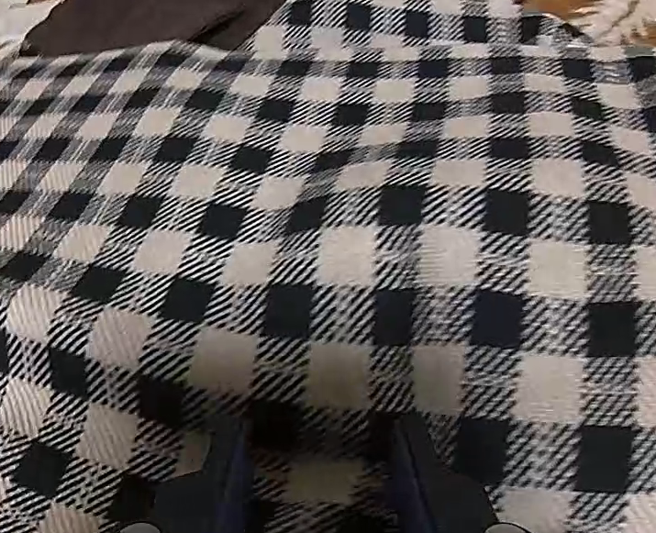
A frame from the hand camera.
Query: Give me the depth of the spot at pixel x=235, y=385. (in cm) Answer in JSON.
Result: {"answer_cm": 11.7}
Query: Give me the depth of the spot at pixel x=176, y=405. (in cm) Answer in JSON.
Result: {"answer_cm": 11.8}
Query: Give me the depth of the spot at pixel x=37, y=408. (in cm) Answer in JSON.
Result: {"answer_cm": 12.2}
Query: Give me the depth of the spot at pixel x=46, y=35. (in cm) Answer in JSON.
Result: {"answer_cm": 26.9}
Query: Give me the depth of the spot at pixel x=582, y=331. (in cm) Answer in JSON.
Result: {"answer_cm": 11.2}
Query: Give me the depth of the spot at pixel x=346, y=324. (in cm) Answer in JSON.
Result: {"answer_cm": 11.8}
